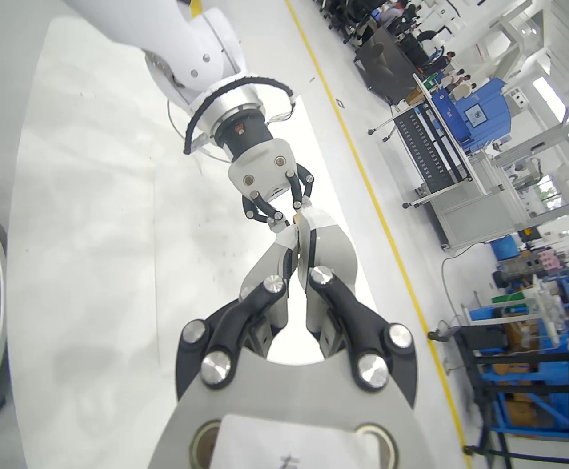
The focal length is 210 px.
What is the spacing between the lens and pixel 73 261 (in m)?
0.241

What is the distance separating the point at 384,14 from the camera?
151.26 inches

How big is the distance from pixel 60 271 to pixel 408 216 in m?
3.027

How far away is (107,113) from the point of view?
1.074 feet

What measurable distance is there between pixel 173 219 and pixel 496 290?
216.76 inches

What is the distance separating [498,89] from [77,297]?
297.20 inches

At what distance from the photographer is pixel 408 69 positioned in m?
3.559

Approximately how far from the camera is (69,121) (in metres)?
0.291

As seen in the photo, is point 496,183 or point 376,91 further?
point 376,91

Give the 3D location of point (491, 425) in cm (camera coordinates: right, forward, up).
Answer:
(173.9, 151.5, -167.2)

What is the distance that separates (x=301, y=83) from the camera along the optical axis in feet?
7.967

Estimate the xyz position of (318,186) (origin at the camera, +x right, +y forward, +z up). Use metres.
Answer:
(0.091, 0.553, 0.103)

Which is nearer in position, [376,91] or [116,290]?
[116,290]

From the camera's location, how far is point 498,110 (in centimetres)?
460.0

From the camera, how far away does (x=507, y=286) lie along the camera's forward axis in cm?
376.8

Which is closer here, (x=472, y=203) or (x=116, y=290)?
(x=116, y=290)

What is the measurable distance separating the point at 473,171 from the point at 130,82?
3.015m
